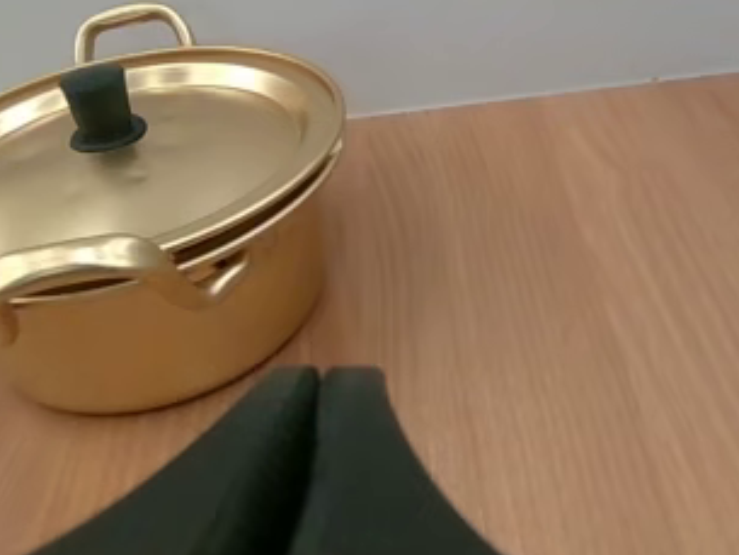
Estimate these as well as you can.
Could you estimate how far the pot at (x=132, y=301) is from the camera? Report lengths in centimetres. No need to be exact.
approx. 30 cm

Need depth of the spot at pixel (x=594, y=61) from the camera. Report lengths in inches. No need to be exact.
approx. 19 in

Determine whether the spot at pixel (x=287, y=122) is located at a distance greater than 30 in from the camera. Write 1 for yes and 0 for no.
0

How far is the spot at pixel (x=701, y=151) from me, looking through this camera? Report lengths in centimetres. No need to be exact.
approx. 42 cm

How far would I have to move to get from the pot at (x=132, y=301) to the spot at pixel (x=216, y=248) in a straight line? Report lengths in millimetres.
approx. 31 mm

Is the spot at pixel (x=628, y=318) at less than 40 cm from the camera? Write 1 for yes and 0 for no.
1

